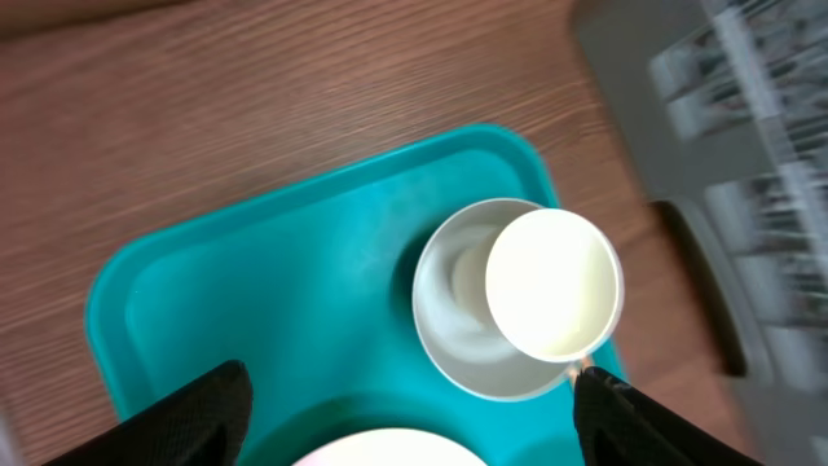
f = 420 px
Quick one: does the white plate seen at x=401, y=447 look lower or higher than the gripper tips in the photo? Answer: The white plate seen at x=401, y=447 is lower in the photo.
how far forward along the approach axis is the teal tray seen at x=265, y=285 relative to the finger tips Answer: The approach depth from the fingertips to the teal tray seen at x=265, y=285 is about 15.7 centimetres.
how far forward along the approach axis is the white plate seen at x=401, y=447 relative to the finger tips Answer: The approach depth from the fingertips to the white plate seen at x=401, y=447 is about 10.4 centimetres.
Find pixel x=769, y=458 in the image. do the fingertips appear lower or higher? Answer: In the image, the fingertips appear higher than pixel x=769, y=458.
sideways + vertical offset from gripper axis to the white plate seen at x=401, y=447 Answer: Aligning the claw with the white plate seen at x=401, y=447 in gripper coordinates takes 0.8 centimetres left and 16.1 centimetres down.
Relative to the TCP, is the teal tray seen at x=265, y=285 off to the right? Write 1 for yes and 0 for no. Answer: 0
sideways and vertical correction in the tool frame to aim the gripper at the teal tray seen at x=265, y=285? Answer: The sideways and vertical offset from the gripper's axis to the teal tray seen at x=265, y=285 is 9.6 centimetres left and 7.6 centimetres down.
